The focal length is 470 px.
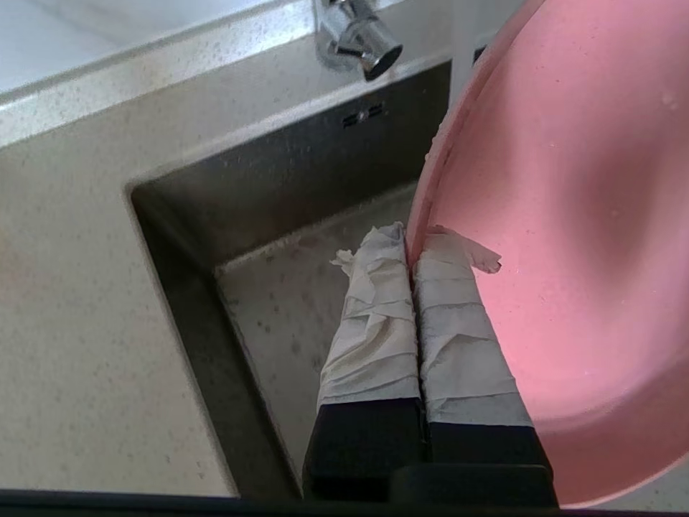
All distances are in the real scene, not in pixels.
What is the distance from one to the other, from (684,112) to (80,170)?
0.459m

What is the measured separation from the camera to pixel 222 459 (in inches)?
13.32

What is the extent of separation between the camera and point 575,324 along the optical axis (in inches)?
6.81

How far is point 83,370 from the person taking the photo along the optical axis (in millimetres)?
364

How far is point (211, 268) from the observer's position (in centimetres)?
61.5

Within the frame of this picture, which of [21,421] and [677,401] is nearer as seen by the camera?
[677,401]

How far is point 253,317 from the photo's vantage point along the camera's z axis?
0.606m

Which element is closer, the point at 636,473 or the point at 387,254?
the point at 387,254

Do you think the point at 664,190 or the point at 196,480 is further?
the point at 196,480

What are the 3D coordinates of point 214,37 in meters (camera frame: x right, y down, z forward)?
(-0.126, -0.217, 0.463)

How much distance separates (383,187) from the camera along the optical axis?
64.2 centimetres

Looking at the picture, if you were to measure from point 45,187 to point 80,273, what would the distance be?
0.099 meters

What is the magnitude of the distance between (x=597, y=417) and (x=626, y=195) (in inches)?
3.52

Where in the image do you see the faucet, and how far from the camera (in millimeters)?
(357, 35), 406 millimeters

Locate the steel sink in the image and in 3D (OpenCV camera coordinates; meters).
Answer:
[270,187], at (-0.083, -0.082, 0.540)

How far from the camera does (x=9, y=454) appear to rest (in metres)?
0.338

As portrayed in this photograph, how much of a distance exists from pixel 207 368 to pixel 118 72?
0.289 meters

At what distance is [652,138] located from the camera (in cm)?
15.7

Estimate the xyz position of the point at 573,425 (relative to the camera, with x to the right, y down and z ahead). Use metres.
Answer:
(0.091, 0.066, 0.181)
